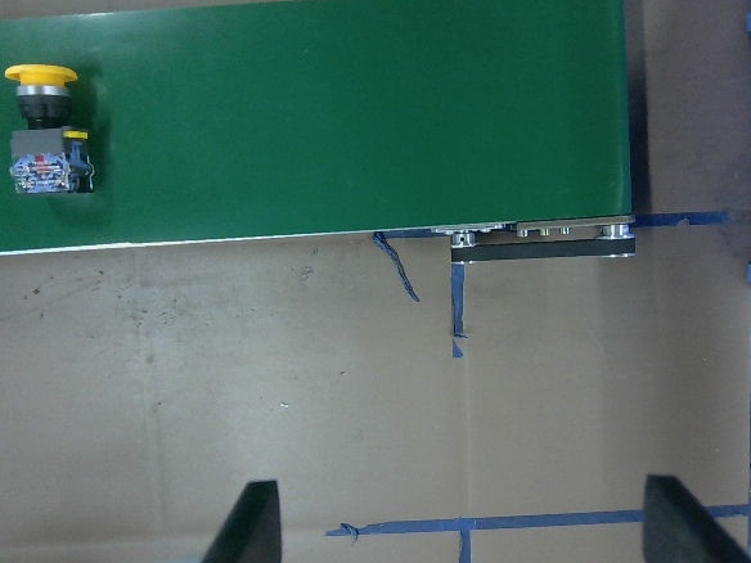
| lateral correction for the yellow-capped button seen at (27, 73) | left |
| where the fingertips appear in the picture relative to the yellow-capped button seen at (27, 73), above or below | below |
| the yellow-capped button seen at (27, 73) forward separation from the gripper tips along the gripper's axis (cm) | 22.7 |
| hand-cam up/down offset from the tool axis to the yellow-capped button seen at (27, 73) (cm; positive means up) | 15.9 |
